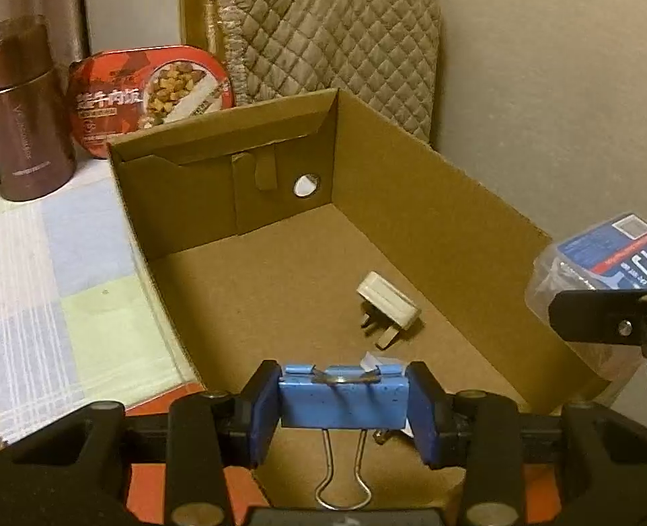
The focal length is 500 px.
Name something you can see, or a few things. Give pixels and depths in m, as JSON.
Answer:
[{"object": "red instant-meal tub", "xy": [151, 99], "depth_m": 0.547}, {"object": "tall maroon metal flask", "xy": [23, 113], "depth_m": 0.454}]

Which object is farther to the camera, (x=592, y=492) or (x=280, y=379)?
(x=280, y=379)

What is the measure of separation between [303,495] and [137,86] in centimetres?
47.4

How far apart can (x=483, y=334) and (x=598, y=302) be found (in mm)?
227

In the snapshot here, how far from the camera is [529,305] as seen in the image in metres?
0.185

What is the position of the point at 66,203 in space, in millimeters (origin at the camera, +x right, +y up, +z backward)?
(-284, 64, -504)

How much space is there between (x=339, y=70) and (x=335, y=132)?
0.332 metres

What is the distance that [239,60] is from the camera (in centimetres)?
63.6

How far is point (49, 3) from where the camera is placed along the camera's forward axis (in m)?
1.120

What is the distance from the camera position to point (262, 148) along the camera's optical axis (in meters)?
0.427

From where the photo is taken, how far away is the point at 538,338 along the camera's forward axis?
316 millimetres

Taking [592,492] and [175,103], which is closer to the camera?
[592,492]

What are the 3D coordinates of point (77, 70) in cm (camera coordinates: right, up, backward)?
(-29.6, 22.6, -51.9)

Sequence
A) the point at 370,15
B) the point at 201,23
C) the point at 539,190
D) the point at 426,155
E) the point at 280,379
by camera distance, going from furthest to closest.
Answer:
the point at 539,190 → the point at 370,15 → the point at 201,23 → the point at 426,155 → the point at 280,379

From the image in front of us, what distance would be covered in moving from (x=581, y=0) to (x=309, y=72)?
0.445 m

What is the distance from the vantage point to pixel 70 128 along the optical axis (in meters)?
0.545

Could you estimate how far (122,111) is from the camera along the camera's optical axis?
54.6 cm

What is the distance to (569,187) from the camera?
79.3cm
